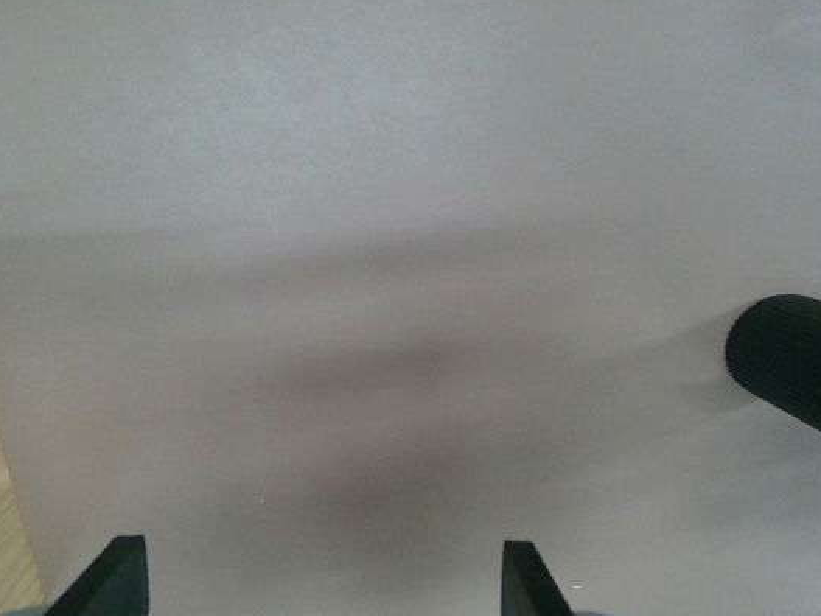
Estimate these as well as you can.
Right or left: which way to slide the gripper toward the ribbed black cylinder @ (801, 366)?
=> right
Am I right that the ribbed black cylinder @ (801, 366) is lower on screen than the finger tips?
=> no
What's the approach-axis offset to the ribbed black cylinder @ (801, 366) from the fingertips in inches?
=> 11.3 in
